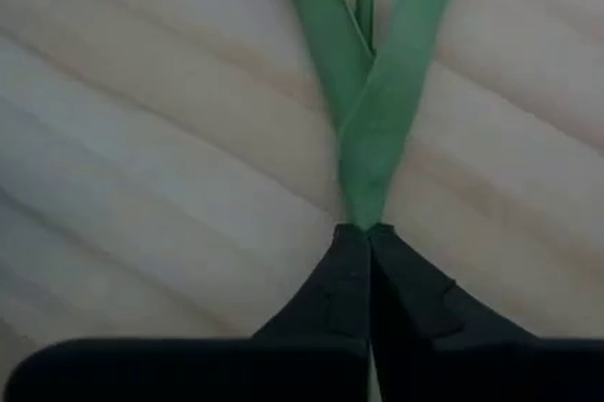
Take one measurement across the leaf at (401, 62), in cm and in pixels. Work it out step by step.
Physical size ≈ 1.3 cm
Edge pixels: (377, 54), (427, 71)
Size in the image = sqrt((427 - 377)^2 + (71 - 54)^2) = 53 px
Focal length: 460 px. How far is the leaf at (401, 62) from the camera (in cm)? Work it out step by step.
Depth = focal length * physical size / size in the image = 460 * 1.3 / 53 = 11.3 cm
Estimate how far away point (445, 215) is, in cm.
11.2
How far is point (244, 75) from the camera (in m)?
0.12
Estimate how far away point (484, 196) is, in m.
0.11
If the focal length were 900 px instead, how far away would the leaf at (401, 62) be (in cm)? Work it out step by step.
Depth = focal length * physical size / size in the image = 900 * 1.3 / 53 = 22.1 cm
